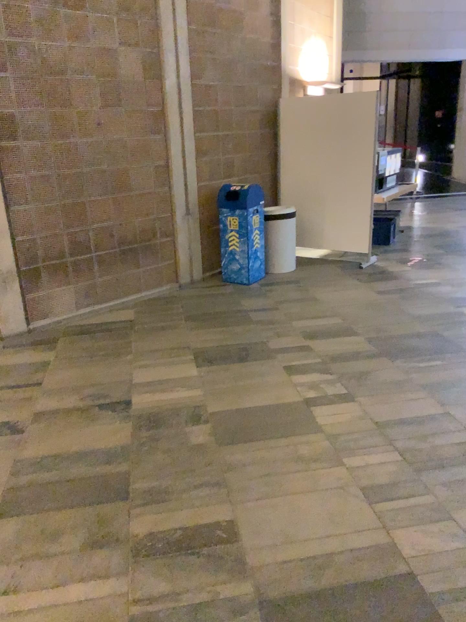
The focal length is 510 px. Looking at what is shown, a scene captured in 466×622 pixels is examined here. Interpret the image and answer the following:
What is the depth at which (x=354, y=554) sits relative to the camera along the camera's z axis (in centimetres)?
202

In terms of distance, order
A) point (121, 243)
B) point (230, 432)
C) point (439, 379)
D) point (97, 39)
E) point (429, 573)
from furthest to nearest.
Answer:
1. point (121, 243)
2. point (97, 39)
3. point (439, 379)
4. point (230, 432)
5. point (429, 573)

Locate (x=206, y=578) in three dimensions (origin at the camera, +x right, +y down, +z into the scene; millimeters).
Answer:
(-96, 1029, 1933)

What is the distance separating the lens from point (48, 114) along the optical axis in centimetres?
424

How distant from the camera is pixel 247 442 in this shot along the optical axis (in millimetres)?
2785

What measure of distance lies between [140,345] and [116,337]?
0.97ft

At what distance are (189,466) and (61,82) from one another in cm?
336

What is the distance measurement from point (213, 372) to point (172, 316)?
1.21 meters

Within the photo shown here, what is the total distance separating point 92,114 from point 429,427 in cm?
371

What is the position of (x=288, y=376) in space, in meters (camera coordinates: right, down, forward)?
(0.39, 0.49, 3.50)

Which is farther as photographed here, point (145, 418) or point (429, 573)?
point (145, 418)

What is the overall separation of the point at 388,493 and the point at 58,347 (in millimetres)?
2823

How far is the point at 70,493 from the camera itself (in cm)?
243

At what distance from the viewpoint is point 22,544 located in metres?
2.15

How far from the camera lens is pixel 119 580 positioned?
6.35 feet

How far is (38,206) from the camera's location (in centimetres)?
434

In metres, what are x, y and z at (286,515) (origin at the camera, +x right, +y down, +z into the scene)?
(0.24, 0.92, 2.24)

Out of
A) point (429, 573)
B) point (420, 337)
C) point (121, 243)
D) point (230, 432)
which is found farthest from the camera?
point (121, 243)

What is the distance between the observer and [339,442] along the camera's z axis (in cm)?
274

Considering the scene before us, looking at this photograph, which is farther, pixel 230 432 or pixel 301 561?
pixel 230 432

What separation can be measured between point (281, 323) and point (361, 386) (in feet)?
4.10

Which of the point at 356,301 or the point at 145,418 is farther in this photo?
the point at 356,301

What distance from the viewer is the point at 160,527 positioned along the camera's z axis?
7.19ft
